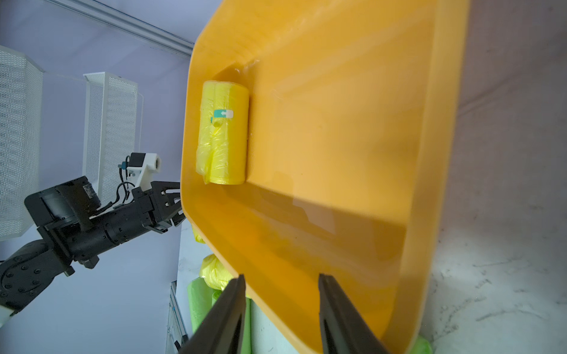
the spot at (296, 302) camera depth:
13.2 centimeters
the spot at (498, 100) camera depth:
10.5 centimeters
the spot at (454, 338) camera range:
11.5 centimeters
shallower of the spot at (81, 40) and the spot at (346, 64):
The spot at (346, 64)
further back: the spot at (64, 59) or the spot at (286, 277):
The spot at (64, 59)
